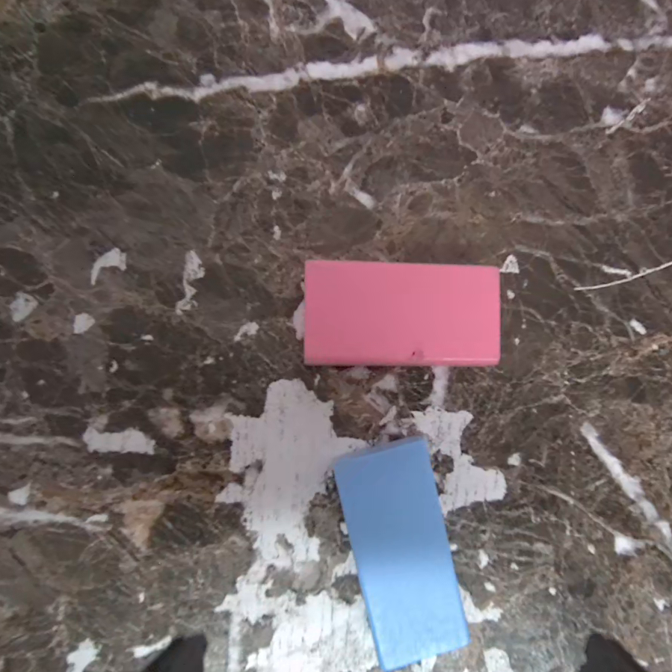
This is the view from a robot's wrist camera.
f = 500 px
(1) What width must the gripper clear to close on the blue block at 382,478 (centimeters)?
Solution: about 2.8 centimeters
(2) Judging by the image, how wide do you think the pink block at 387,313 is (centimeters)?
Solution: about 2.9 centimeters
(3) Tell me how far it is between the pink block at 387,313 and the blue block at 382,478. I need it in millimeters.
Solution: about 46 millimeters
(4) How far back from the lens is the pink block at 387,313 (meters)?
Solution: about 0.150 meters
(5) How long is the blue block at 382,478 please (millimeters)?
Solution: about 60 millimeters
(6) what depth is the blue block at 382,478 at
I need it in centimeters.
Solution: about 14.9 centimeters
